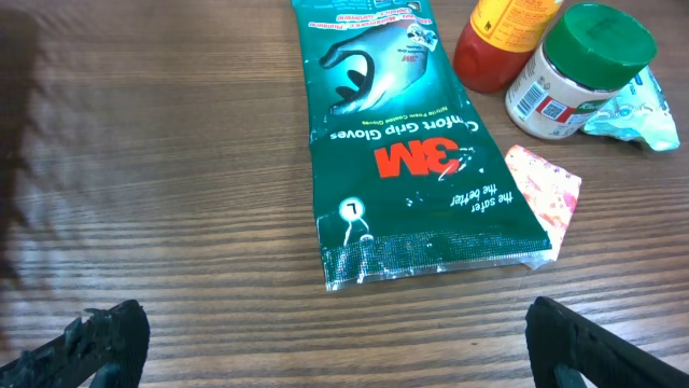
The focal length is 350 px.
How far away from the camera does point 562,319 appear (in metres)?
0.080

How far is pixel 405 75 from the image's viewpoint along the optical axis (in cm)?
28.4

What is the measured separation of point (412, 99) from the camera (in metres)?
0.271

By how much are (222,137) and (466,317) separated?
213 mm

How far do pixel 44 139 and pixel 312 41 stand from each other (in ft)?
0.710

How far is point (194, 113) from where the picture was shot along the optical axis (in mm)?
272

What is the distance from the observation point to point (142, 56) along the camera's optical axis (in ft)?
0.965

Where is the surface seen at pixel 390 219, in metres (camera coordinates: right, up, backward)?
(0.027, -0.015, -0.216)

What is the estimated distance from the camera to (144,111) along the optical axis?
10.55 inches

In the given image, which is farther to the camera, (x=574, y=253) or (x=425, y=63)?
(x=425, y=63)

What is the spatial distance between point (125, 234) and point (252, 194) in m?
0.083

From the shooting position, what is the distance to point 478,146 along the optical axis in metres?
0.244

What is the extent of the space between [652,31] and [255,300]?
51.0cm

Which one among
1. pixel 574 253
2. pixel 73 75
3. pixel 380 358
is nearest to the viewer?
pixel 380 358

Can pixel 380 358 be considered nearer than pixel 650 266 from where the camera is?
Yes

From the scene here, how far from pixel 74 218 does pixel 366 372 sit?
0.207 m

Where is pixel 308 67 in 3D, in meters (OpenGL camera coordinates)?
(-0.031, 0.106, -0.289)

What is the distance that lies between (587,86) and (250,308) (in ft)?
0.889

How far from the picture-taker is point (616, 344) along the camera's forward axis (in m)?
0.067

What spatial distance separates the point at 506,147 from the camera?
0.290 meters

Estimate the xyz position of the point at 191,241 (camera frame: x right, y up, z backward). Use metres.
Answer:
(-0.099, -0.030, -0.224)

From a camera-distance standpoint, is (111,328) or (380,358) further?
(380,358)

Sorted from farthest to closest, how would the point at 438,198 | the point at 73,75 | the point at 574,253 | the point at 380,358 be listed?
the point at 73,75 → the point at 574,253 → the point at 438,198 → the point at 380,358
